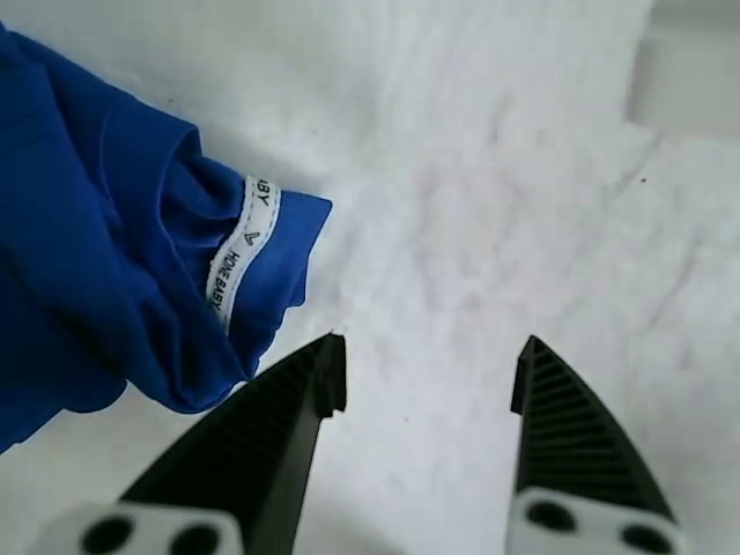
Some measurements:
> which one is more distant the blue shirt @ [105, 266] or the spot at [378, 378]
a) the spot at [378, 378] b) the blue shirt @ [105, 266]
a
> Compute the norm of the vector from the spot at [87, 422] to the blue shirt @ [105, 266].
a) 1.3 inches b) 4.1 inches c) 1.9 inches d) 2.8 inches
b
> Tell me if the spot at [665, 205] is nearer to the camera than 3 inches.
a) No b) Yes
a
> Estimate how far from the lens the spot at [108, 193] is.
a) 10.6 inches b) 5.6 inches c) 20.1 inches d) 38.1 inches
b
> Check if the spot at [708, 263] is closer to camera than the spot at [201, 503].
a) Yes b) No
b
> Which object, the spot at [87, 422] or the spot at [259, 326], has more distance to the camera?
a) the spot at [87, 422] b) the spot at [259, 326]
a
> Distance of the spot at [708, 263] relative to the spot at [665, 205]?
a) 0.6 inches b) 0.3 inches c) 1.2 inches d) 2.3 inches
c
